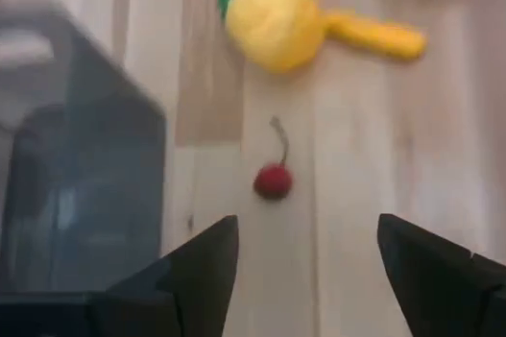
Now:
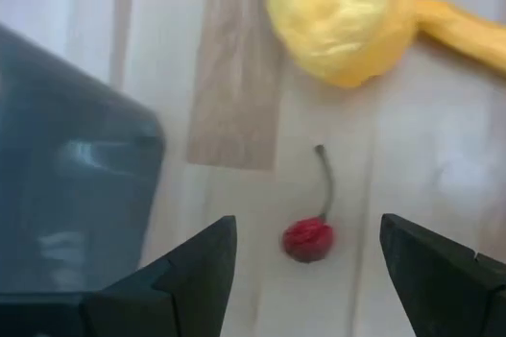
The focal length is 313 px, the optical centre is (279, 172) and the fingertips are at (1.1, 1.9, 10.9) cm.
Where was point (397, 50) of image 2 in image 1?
[316, 42]
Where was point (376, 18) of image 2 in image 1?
[294, 16]
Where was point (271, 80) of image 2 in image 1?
[234, 77]
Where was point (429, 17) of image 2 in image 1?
[334, 20]
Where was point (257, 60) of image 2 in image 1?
[223, 65]
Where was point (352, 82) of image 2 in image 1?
[287, 63]
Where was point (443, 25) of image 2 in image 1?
[343, 24]
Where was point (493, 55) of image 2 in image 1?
[378, 41]
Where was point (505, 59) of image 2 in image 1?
[386, 42]
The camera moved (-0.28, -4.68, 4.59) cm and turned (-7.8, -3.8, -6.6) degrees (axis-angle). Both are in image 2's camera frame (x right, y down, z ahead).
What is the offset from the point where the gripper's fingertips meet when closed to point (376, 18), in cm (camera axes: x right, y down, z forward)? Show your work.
Same point in image 1: (294, 16)
Lens distortion: small
Without the rotation = (294, 16) rotated by (7.8, 3.8, 6.6) degrees = (339, -38)
Disparity in y = -38 − 18 = -56 px
Pixels from centre = -38 − 172 = -210 px
Depth = (focal length × move down − pixels from centre × move ahead) / disparity = (313 × (-4.68) − (-210) × 4.59) / (-56) = (-1464.84 − (-963.9)) / (-56) = -500.94 / (-56) = 8.9 cm
Right of the camera = (x − centre x) × depth / focal length = (376 − 279) × 8.9 / 313 = 2.8 cm
Down from the camera = (y − centre y) × depth / focal length = (18 − 172) × 8.9 / 313 = -4.4 cm
From the fingertips = (right, down, depth) − fingertips = (2.8, -4.4, 8.9) − (1.1, 1.9, 10.9) = (1.7, -6.3, -2.0) cm
If I closed now, would that point be between the fingertips? no
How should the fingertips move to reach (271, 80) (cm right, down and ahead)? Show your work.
Same point in image 1: (234, 77)
Lens distortion: small
Without the rotation = (234, 77) rotated by (7.8, 3.8, 6.6) degrees = (267, 25)
Disparity in y = 25 − 80 = -55 px
Pixels from centre = 25 − 172 = -147 px
Depth = (focal length × move down − pixels from centre × move ahead) / disparity = (313 × (-4.68) − (-147) × 4.59) / (-55) = (-1464.84 − (-674.73)) / (-55) = -790.11 / (-55) = 14.4 cm
Right of the camera = (x − centre x) × depth / focal length = (271 − 279) × 14.4 / 313 = -0.4 cm
Down from the camera = (y − centre y) × depth / focal length = (80 − 172) × 14.4 / 313 = -4.2 cm
From the fingertips = (right, down, depth) − fingertips = (-0.4, -4.2, 14.4) − (1.1, 1.9, 10.9) = (-1.5, -6.1, 3.5) cm
If I closed now, would that point be between the fingertips? no
